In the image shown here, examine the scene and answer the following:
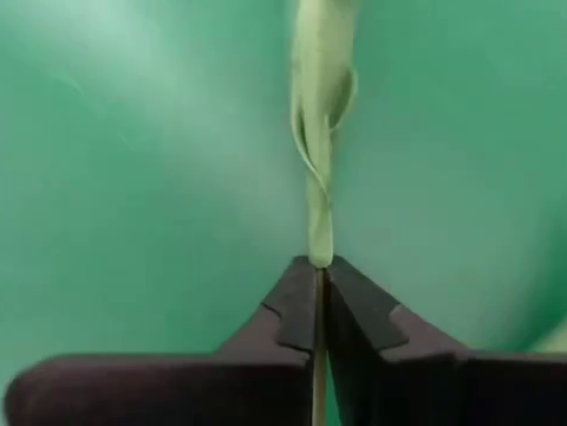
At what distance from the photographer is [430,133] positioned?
0.449ft

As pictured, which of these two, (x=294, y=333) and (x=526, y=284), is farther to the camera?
(x=526, y=284)

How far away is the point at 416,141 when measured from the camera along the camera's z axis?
5.46 inches

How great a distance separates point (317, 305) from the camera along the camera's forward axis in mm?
80

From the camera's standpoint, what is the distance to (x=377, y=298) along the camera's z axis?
7.7 cm

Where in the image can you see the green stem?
(320, 241)

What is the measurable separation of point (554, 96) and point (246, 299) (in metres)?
0.127

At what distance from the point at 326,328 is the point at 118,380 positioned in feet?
0.228

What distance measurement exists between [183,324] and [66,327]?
44mm

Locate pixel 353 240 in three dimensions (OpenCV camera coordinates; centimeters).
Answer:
(2.4, 0.9, 13.1)

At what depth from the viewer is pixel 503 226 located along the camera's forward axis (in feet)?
0.410

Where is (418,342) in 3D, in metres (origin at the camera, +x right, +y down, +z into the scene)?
(0.021, 0.021, 0.061)

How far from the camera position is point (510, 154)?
13.3 centimetres

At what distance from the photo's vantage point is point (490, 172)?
0.132 meters

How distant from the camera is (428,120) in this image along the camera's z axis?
0.140 metres

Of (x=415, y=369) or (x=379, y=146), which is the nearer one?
(x=415, y=369)

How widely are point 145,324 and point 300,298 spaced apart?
0.080 meters

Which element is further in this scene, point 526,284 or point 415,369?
point 526,284
